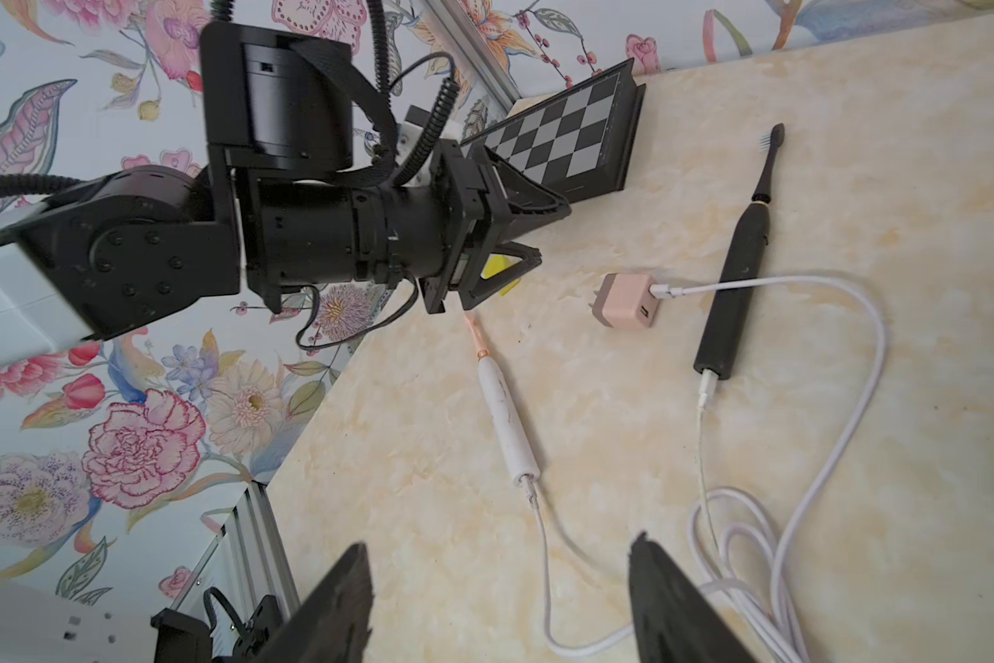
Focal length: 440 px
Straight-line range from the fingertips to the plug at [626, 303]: 29.1 centimetres.
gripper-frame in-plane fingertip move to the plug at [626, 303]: 10.0 centimetres right, 5.8 centimetres down.
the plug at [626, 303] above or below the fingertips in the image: Above.
